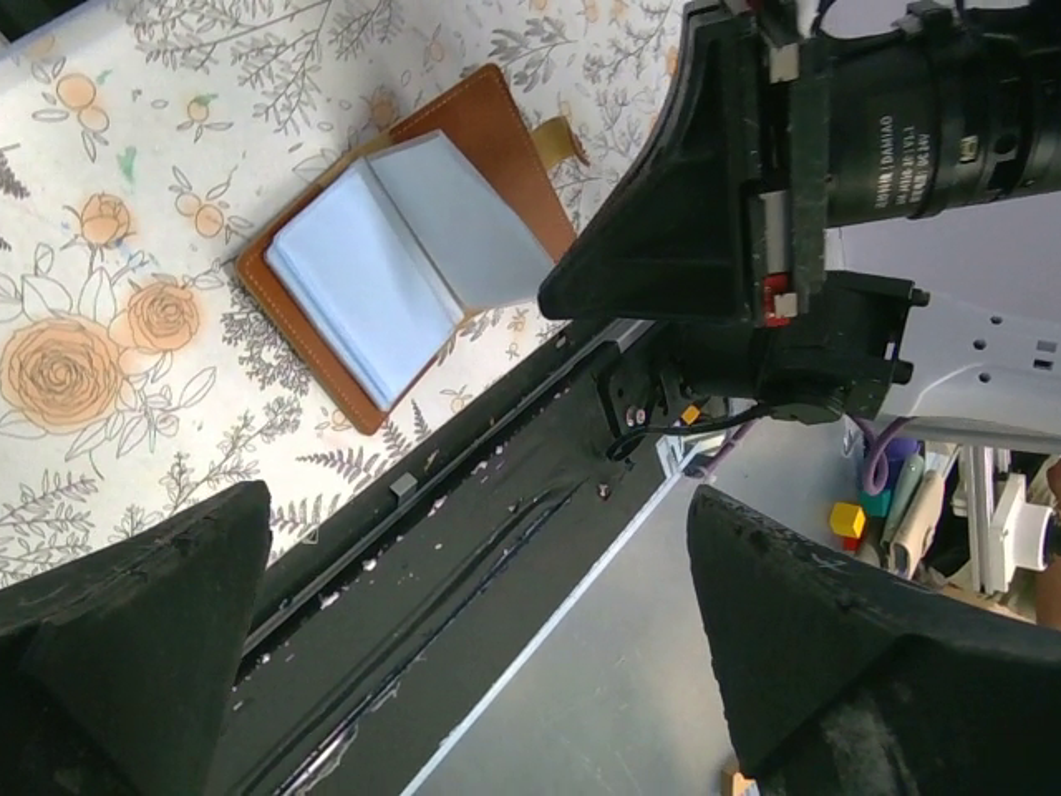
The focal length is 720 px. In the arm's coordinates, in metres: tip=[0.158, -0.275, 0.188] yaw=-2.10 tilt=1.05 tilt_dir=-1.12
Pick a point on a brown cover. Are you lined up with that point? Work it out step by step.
Brown cover: at (471, 111)
Where the gripper would land if lowered vertically: (158, 429)
Gap right in the image: about 0.125 m
Gap up in the image: about 0.140 m
Image right, in the arm's axes = (cos(yaw), sin(yaw)) = (cos(-2.10), sin(-2.10)) = (-0.505, -0.863)
Image up, in the arm's axes = (-sin(yaw), cos(yaw)) = (0.863, -0.505)
Move = gap right * image right + gap up * image up = 0.125 * (-0.505, -0.863) + 0.140 * (0.863, -0.505) = (0.058, -0.179) m
Target = tip + move = (0.158, -0.275) + (0.058, -0.179) = (0.216, -0.454) m
Length of the move = sqrt(0.058^2 + (-0.179)^2) = 0.188 m
Lined up (within 0.02 m)? 0.188 >= 0.02, so no
